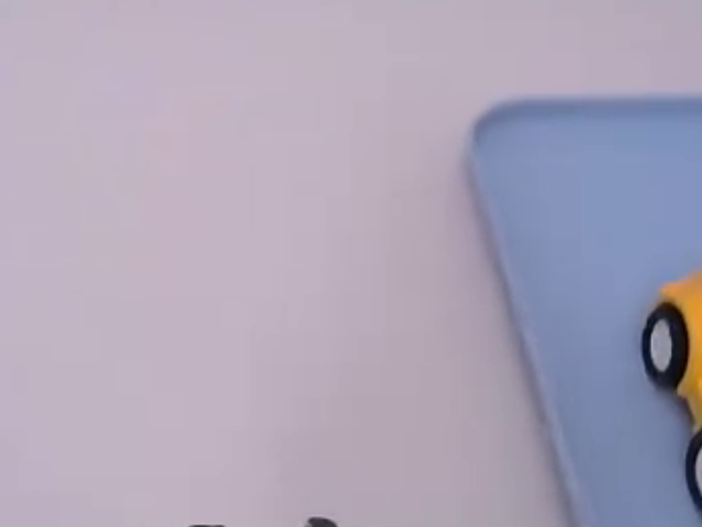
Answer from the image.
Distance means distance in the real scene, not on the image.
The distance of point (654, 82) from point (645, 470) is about 9.3 inches.
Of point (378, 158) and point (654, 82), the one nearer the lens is point (378, 158).
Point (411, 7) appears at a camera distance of 18.7 inches.
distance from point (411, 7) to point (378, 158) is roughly 5.6 inches
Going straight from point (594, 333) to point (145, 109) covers 9.2 inches.
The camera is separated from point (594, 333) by 12.2 inches.
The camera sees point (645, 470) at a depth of 10.7 inches.
